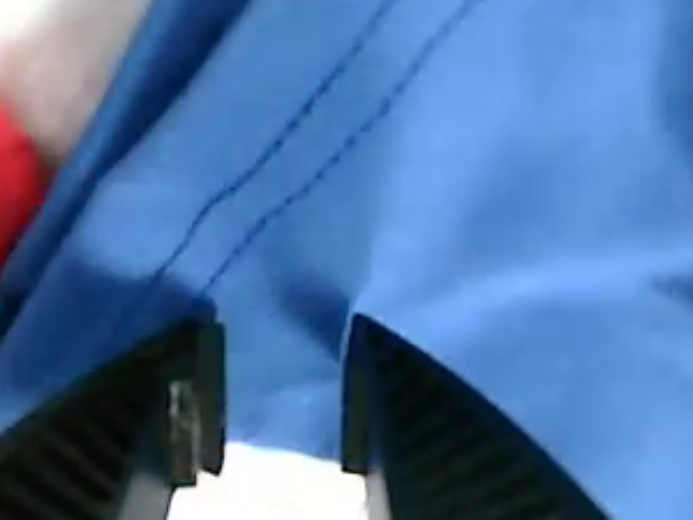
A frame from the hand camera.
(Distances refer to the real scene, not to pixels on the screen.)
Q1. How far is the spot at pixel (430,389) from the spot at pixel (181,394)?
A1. ~1.1 inches.

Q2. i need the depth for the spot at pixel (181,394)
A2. ~4.6 inches.

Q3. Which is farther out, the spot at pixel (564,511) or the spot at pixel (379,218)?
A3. The spot at pixel (379,218).

